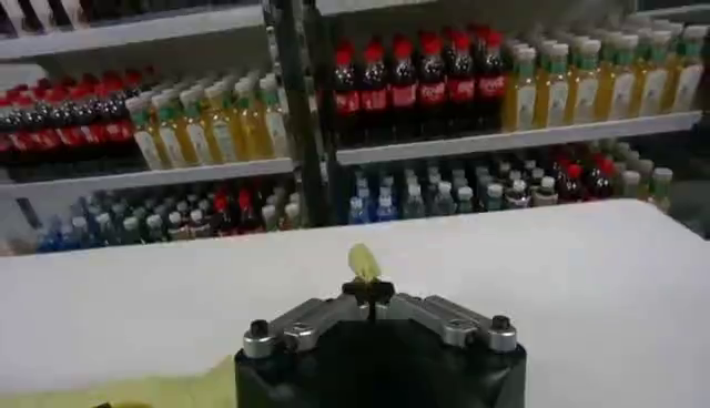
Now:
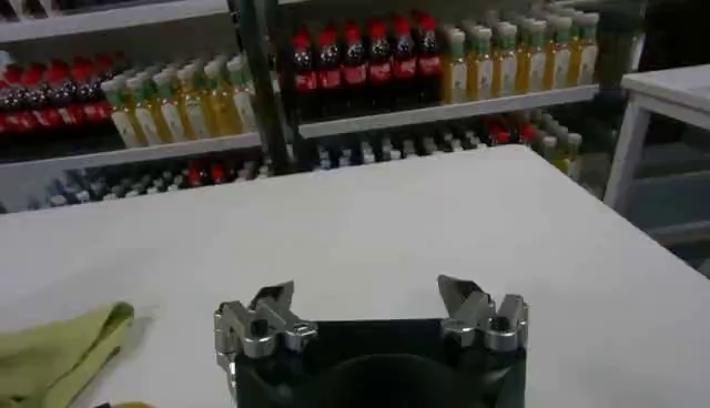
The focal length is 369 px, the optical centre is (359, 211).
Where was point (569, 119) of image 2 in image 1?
[652, 150]
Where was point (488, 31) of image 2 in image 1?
[564, 47]
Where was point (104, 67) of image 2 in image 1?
[133, 82]
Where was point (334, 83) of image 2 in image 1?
[379, 105]
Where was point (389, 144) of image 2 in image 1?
[437, 174]
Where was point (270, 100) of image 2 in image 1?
[305, 120]
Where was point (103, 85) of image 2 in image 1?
[128, 103]
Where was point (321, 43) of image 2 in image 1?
[365, 60]
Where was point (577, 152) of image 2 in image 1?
[666, 190]
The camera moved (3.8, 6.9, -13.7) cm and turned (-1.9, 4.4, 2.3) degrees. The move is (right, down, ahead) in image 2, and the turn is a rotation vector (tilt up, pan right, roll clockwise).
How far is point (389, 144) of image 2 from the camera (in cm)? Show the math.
In image 1: (437, 174)
Lens distortion: small
With the camera's turn undone = (437, 174) rotated by (1.9, -4.4, -2.3) degrees = (406, 160)
Shift in x = 406 - 389 = 17 px
Pixels from centre = 406 - 359 = 47 px
Depth = (focal length × move right - pixels from centre × move ahead) / shift = (369 × 3.8 - 47 × (-13.7)) / 17 = (1402.2 - (-643.9)) / 17 = 2046.1 / 17 = 120.4 cm
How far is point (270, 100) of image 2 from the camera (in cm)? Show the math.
In image 1: (305, 120)
Lens distortion: small
With the camera's turn undone = (305, 120) rotated by (1.9, -4.4, -2.3) degrees = (271, 108)
Shift in y = 108 - 100 = 8 px, too small to triangulate
Depth ≈ 94.6 cm
